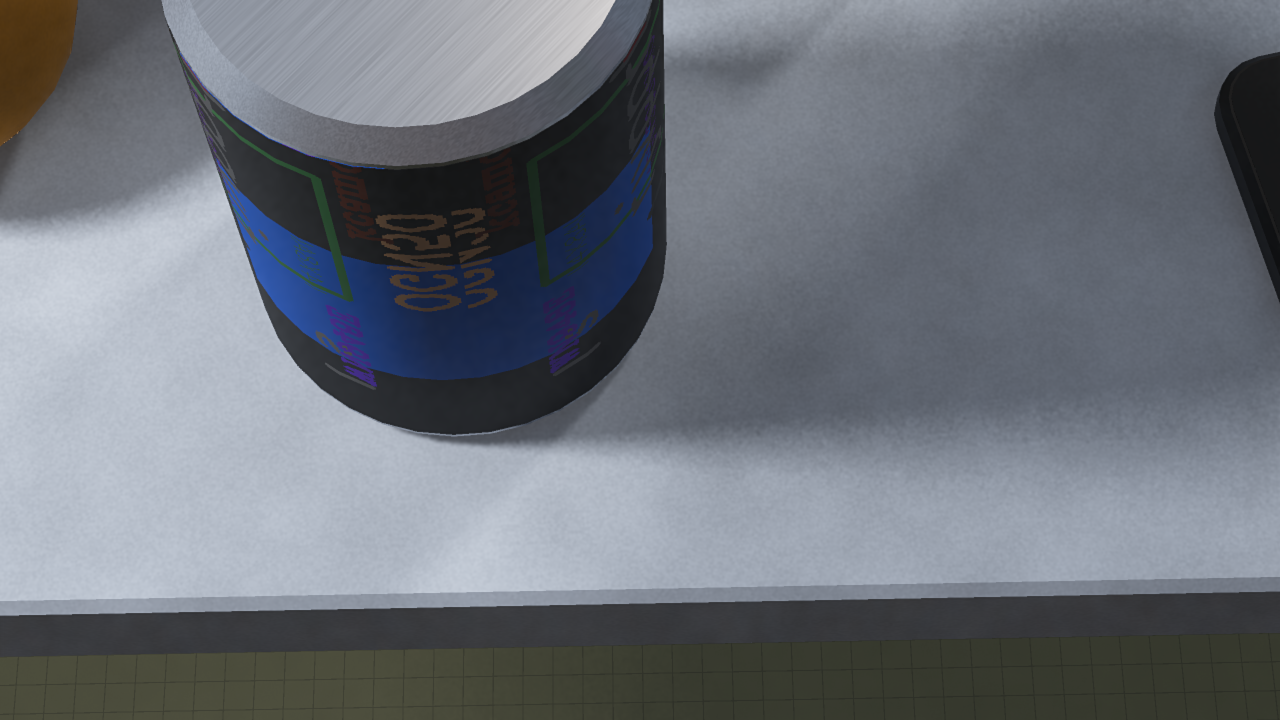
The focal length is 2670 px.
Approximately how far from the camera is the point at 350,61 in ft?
1.242

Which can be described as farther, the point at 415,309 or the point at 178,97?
the point at 178,97

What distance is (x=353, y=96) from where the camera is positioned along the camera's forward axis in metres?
0.376

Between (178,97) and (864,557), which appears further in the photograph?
(178,97)

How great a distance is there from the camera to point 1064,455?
47.1cm

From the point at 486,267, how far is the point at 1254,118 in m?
0.159

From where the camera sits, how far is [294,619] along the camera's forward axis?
1.538ft

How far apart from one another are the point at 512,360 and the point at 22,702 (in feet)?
3.244

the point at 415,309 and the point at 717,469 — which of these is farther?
the point at 717,469

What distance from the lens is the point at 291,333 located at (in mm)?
459

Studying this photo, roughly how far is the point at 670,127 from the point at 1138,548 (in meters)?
0.116

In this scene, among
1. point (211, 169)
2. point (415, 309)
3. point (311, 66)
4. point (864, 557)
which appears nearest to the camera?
point (311, 66)

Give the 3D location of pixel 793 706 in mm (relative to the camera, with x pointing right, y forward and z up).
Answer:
(78, 1364, -177)

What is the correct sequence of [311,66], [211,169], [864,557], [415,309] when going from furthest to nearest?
[211,169]
[864,557]
[415,309]
[311,66]

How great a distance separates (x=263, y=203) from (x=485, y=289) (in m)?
0.037

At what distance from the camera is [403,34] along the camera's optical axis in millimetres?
380

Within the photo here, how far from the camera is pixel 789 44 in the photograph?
505mm

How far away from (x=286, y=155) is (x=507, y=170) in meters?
0.032

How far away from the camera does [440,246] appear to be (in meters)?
0.401

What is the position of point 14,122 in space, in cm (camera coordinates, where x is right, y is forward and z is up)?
(-11.1, 47.3, 4.2)

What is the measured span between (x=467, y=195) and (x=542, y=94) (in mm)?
20

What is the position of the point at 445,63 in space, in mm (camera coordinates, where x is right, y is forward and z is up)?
(-28, 378, 42)

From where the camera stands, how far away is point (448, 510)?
1.538ft
